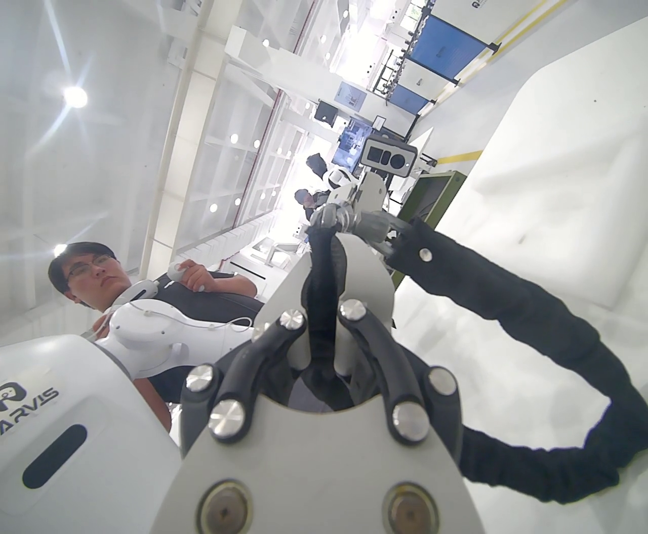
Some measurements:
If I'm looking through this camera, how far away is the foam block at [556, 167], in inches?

10.4 inches from the camera.

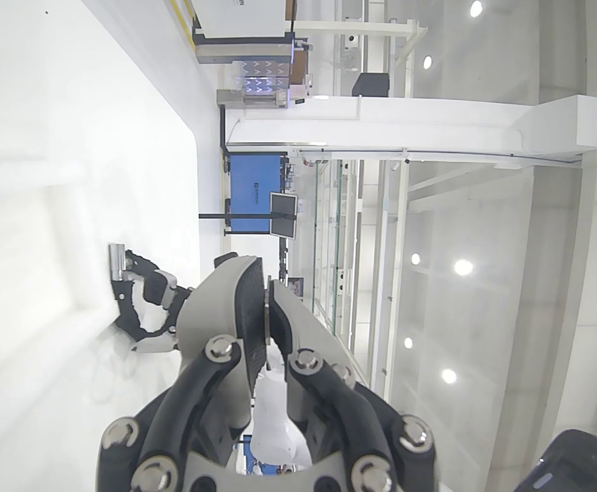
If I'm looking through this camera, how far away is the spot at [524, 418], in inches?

162.9 inches from the camera.

